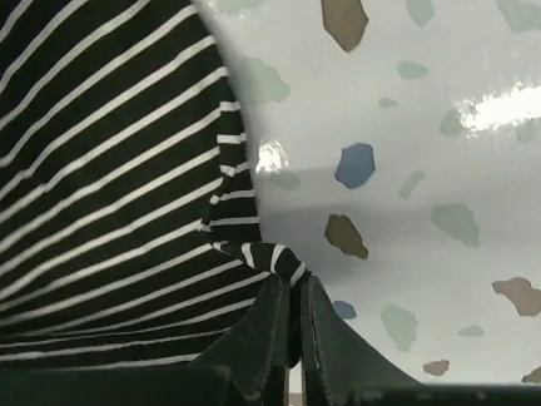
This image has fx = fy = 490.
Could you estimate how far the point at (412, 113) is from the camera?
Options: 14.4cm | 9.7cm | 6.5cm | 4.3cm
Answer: 14.4cm
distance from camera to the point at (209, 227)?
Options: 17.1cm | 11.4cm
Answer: 17.1cm
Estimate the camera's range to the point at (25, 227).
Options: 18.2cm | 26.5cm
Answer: 18.2cm
